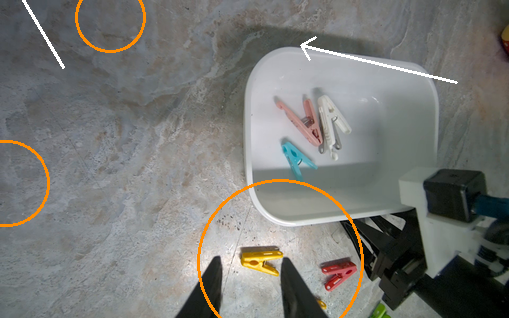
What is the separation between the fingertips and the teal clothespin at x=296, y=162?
~16.4 cm
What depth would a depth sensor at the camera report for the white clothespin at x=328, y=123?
~23.7 cm
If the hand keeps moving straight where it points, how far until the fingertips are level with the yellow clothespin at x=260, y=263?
~9.3 cm
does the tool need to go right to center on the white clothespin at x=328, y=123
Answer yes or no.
Yes
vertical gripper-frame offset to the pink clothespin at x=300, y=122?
2.6 cm up
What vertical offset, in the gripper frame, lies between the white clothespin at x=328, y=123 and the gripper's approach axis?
2.4 cm up
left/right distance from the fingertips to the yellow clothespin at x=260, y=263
1.2 cm right
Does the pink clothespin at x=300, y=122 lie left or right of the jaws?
Right
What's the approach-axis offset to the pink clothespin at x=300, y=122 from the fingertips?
~17.1 cm
